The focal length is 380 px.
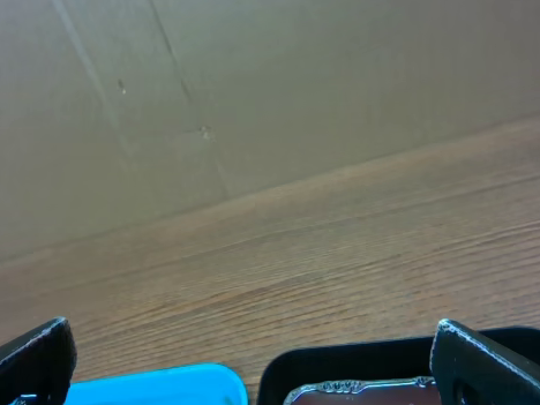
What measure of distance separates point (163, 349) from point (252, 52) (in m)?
0.426

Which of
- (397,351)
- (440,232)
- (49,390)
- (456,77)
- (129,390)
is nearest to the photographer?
(49,390)

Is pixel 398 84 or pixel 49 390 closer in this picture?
pixel 49 390

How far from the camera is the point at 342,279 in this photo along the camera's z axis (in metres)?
0.387

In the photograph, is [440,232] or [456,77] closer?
[440,232]

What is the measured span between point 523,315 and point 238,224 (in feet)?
1.213

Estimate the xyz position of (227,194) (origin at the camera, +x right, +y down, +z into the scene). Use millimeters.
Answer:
(-75, -14, 663)

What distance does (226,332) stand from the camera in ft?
1.212

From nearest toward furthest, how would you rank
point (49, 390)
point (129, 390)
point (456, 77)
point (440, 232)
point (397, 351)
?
point (49, 390), point (397, 351), point (129, 390), point (440, 232), point (456, 77)

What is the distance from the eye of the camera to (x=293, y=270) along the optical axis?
1.396 feet

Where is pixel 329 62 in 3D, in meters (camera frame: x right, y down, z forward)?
(0.088, -0.208, 0.561)

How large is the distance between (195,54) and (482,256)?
467 millimetres

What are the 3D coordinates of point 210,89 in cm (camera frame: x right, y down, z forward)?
(-9.5, -17.9, 58.7)

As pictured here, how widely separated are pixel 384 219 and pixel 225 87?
31.7 cm

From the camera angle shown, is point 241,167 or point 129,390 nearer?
point 129,390

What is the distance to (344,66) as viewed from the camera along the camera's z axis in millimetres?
561

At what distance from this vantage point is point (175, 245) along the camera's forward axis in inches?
22.51

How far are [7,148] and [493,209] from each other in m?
0.764

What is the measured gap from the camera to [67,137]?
2.086 ft

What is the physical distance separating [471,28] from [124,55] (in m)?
0.512

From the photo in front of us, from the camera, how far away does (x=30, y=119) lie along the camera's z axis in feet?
2.052

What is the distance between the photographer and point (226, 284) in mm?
440

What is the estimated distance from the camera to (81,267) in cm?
60.8
